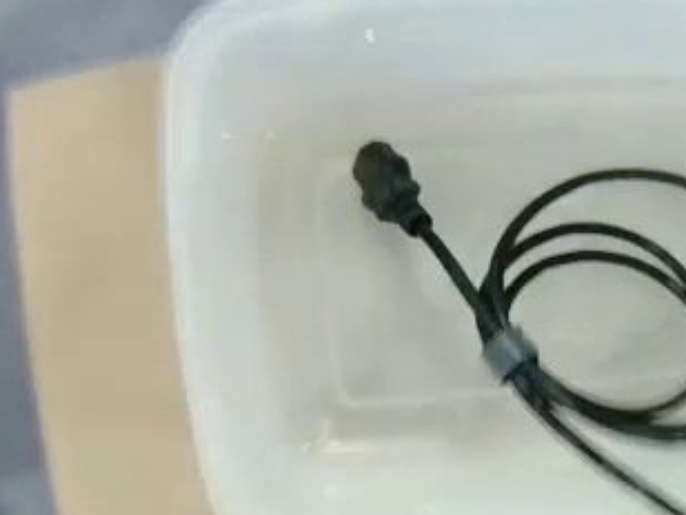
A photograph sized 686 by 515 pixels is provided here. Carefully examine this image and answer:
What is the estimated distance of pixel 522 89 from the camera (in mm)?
373

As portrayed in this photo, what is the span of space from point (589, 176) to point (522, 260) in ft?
0.169

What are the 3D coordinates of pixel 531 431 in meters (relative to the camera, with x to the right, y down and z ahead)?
(0.090, 0.083, 0.373)

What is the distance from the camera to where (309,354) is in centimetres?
37.7

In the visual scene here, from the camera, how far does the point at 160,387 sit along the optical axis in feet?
1.275

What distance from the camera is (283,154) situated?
379mm

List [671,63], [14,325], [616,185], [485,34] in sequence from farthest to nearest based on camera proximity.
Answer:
[14,325] → [616,185] → [671,63] → [485,34]

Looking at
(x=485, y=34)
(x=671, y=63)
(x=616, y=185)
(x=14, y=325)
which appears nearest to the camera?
(x=485, y=34)

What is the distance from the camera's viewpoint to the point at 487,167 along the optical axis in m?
0.380

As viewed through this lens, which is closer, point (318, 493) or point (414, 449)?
point (318, 493)

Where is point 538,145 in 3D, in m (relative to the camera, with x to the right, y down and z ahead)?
(0.093, -0.055, 0.379)

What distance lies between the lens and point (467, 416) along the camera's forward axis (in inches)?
14.72

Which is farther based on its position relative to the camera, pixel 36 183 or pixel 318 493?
pixel 36 183

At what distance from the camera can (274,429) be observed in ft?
1.166

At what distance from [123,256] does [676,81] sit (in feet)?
0.938

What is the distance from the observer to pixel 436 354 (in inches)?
14.84

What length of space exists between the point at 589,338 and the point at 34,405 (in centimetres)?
111.5

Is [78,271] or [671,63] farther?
[78,271]

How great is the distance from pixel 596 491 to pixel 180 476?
20.3 cm

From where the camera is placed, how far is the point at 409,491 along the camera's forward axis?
33.0 centimetres

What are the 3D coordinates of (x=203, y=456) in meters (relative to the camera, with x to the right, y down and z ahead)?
(-0.049, 0.067, 0.268)

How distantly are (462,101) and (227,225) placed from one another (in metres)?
0.128

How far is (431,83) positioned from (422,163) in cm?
3.9
